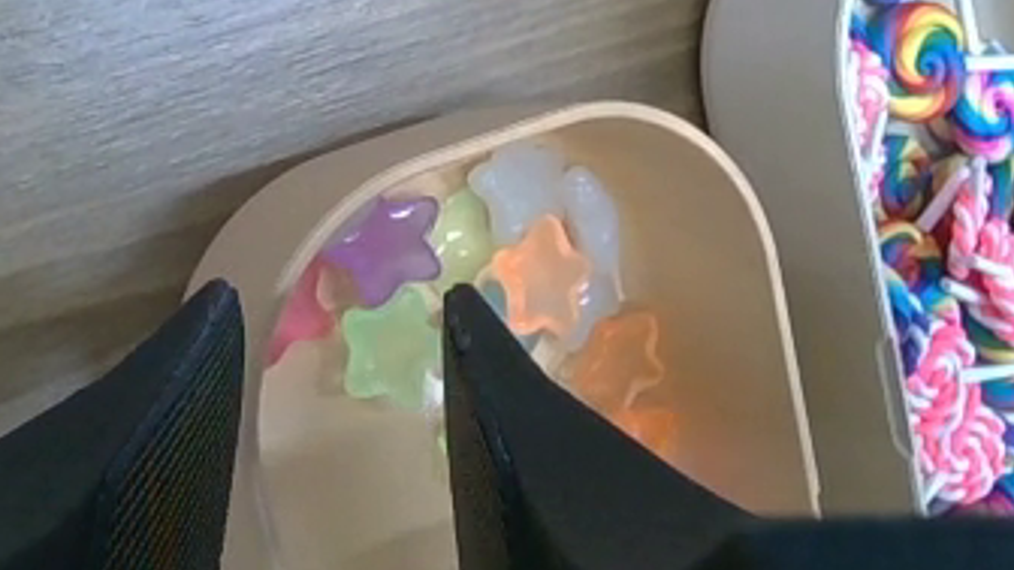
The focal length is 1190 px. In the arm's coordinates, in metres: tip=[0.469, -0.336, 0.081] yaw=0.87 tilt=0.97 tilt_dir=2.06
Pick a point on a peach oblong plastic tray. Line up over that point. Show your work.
Peach oblong plastic tray: pixel (339, 556)
Spot straight below the gripper: (270, 294)
Error right in the picture ≈ 0.026 m
Error up in the picture ≈ -0.051 m
Picture right, in the arm's axes = (cos(yaw), sin(yaw)) = (cos(0.87), sin(0.87)) = (0.645, 0.764)
Picture up, in the arm's axes = (-sin(yaw), cos(yaw)) = (-0.764, 0.645)
Move = error right × picture right + error up × picture up = 0.026 × (0.645, 0.764) + (-0.051) × (-0.764, 0.645) = (0.056, -0.013) m
Goal = tip + move = (0.469, -0.336) + (0.056, -0.013) = (0.525, -0.349) m
Length of the move = √(0.056² + (-0.013)²) = 0.057 m
Already lined up (within 0.02 m)? 0.057 ≥ 0.02, so no
